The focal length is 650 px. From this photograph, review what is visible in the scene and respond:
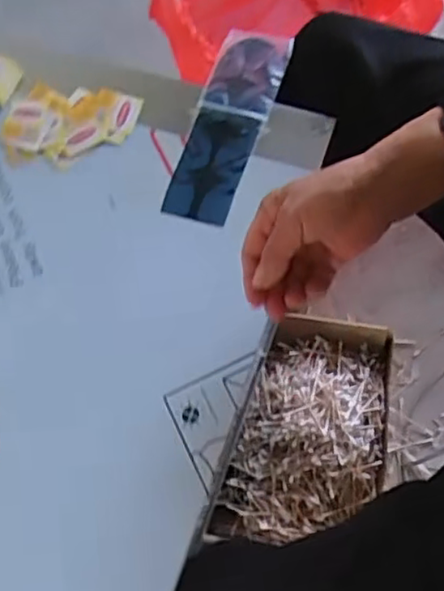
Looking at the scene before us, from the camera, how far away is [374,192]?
1.425 ft

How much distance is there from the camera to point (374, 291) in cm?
99.5

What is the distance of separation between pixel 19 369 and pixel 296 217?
295 mm

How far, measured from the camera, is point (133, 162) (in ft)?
1.939

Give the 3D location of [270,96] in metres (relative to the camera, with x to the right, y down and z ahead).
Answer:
(0.044, -0.181, 0.595)

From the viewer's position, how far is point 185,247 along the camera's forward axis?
1.889ft

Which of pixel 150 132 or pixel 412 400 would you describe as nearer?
pixel 150 132

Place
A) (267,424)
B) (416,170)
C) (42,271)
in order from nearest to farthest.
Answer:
(416,170) < (42,271) < (267,424)

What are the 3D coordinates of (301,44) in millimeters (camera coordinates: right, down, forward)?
(73, -229, 599)

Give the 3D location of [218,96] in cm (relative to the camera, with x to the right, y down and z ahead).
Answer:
(-0.3, -18.1, 59.9)

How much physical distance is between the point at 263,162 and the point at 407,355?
0.490 meters

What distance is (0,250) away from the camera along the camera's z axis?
58.0 centimetres

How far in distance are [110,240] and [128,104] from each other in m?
0.130

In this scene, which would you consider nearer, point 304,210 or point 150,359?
point 304,210

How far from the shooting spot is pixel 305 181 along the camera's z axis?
44.9 cm

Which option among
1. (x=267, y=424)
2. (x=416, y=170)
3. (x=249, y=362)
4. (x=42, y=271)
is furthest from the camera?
(x=267, y=424)

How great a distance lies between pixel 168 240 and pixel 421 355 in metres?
0.521

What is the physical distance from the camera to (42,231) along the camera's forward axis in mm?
583

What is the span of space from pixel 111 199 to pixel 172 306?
0.110m

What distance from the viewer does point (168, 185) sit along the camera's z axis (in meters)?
0.575

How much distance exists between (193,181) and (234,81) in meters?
0.105

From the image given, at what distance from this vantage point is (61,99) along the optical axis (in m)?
0.614

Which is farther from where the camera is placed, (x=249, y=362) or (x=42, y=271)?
(x=42, y=271)
